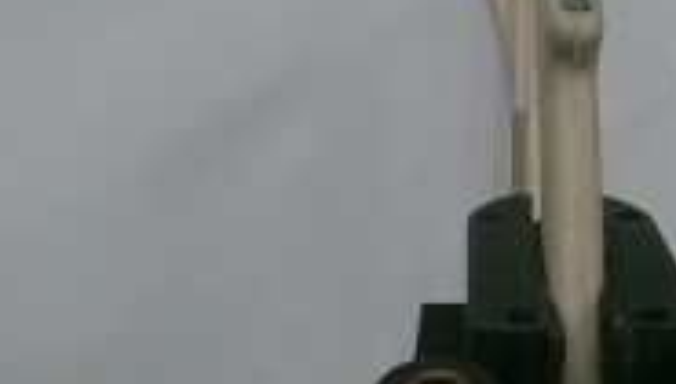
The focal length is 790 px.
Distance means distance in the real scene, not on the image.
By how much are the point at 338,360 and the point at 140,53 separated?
12.2cm

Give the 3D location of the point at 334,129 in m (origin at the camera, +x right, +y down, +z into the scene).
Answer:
(0.000, -0.019, 0.241)

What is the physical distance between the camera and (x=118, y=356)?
21.3cm

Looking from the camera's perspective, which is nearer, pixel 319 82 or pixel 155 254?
pixel 155 254

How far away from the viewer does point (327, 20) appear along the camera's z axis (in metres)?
0.263

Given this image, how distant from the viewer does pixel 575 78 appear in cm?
9.0

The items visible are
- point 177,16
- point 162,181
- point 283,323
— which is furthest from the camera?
point 177,16

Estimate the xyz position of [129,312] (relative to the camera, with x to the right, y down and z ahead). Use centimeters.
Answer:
(-5.4, 3.2, 21.9)

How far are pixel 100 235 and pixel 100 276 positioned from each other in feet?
0.041

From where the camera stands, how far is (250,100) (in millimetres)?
250

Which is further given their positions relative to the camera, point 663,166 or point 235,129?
point 235,129

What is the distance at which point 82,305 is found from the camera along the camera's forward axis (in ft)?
0.728

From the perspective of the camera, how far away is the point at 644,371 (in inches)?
2.77

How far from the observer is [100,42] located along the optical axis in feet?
0.881

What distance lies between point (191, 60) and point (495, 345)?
204 mm

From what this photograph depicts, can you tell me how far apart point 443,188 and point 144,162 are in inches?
3.46

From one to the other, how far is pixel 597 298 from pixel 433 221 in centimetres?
13.9

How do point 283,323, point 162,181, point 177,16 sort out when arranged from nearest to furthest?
point 283,323 → point 162,181 → point 177,16

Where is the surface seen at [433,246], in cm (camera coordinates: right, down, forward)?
(2.7, 1.5, 21.7)

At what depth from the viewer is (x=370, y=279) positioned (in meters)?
0.215

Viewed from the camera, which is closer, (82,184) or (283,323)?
(283,323)

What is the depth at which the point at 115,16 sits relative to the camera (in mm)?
274

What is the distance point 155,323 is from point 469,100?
0.361 feet
